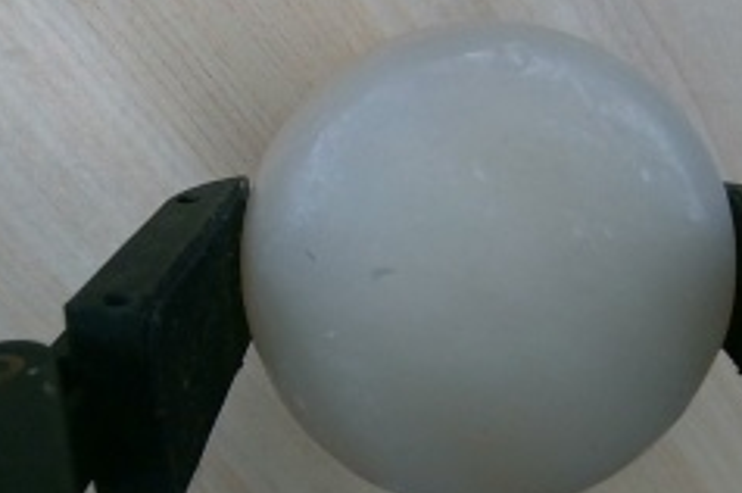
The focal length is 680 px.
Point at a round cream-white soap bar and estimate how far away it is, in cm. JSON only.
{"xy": [487, 241], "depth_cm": 7.5}
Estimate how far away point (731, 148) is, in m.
0.153
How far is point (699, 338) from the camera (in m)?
0.081
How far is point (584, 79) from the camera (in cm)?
7.7
